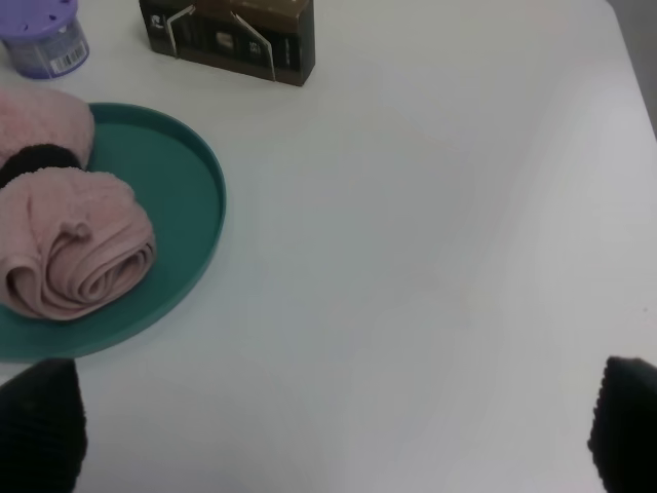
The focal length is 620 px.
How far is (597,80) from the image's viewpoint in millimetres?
538

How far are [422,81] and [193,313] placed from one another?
288mm

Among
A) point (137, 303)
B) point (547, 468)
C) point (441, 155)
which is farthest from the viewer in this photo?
point (441, 155)

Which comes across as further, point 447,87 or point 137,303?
point 447,87

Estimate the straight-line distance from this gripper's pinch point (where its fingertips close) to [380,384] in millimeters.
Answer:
271

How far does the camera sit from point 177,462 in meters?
0.361

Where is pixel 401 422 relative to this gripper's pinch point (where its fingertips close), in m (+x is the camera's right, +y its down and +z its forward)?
(0.041, 0.072, 0.250)

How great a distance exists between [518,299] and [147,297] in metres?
0.249

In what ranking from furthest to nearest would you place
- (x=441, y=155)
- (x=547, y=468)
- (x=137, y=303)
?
(x=441, y=155), (x=137, y=303), (x=547, y=468)

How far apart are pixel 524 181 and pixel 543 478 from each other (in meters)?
0.222

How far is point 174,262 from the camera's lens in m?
0.435

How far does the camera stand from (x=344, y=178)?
18.99 inches

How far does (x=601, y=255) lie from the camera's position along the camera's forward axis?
0.433 m

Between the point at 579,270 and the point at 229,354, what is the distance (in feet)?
0.798

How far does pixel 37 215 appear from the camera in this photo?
358 mm

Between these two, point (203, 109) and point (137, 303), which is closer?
point (137, 303)

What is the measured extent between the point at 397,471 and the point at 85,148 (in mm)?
307

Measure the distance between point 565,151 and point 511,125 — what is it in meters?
0.047

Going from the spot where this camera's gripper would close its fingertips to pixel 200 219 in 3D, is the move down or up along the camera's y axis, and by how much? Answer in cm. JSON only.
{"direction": "up", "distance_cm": 5.4}

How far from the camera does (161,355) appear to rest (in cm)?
40.1

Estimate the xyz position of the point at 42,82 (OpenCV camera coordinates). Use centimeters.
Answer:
(-25.1, -14.8, 55.3)

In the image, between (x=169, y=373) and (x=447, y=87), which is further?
(x=447, y=87)

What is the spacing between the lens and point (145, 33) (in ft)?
1.966

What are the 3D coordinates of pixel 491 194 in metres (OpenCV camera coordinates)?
(0.125, -0.042, 0.469)

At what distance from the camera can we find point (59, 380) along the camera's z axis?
0.106 metres

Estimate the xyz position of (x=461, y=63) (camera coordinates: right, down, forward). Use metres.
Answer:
(0.122, -0.168, 0.559)

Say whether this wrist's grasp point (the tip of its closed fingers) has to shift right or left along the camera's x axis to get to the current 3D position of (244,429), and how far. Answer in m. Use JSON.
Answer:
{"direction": "left", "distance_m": 0.053}
